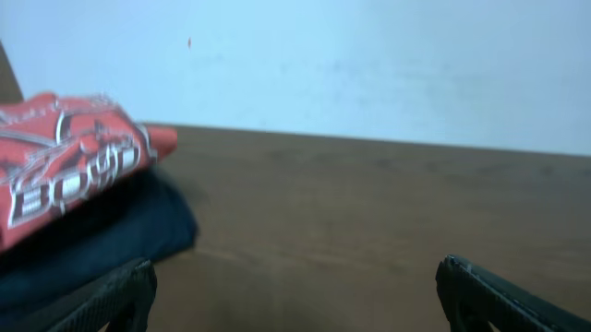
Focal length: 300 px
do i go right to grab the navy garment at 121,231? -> no
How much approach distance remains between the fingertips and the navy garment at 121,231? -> It's 0.157 m.
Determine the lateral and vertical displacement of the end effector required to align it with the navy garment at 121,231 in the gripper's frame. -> Move the gripper 0.168 m to the left and 0.110 m down.
